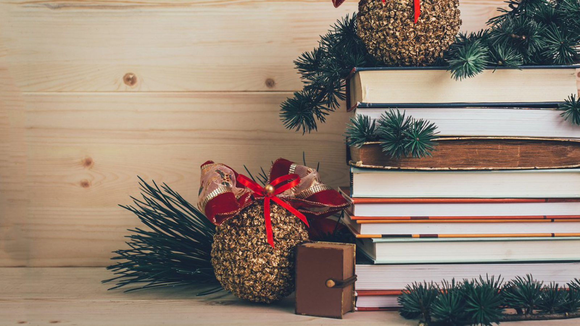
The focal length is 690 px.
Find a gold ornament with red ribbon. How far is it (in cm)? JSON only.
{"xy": [261, 224], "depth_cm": 60.3}
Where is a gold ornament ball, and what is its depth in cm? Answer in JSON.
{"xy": [257, 254], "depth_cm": 59.5}
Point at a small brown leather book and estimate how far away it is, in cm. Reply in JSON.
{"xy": [324, 279], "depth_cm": 58.3}
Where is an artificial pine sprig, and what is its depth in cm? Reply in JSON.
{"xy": [325, 75], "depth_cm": 66.0}
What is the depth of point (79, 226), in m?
0.787
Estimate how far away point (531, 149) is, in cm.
60.7
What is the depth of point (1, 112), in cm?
77.7
